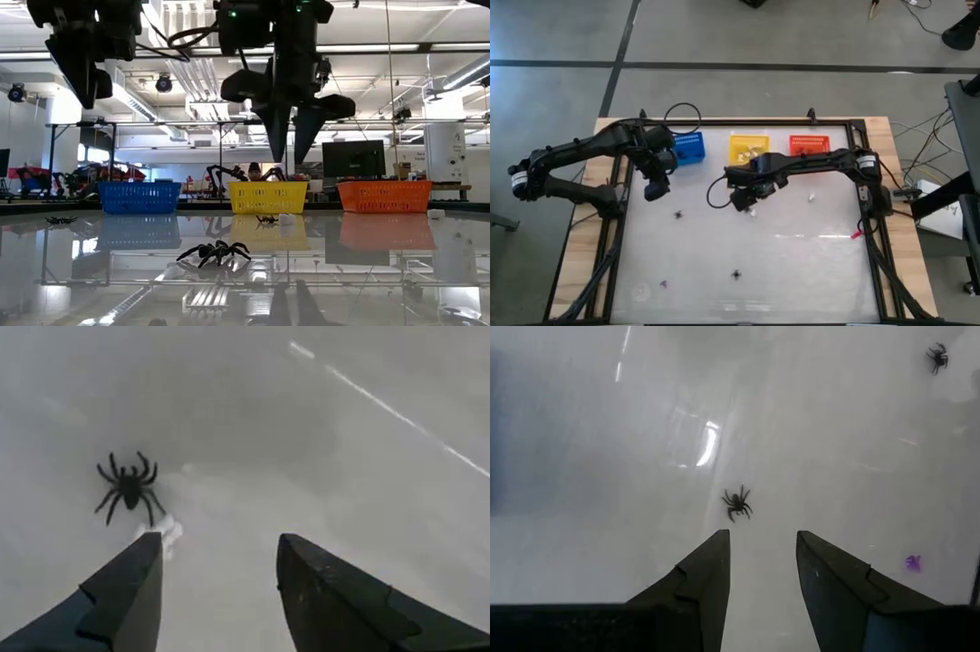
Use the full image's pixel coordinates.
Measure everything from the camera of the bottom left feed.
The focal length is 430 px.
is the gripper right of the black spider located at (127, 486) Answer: Yes.
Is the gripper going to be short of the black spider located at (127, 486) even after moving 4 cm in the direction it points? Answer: Yes.
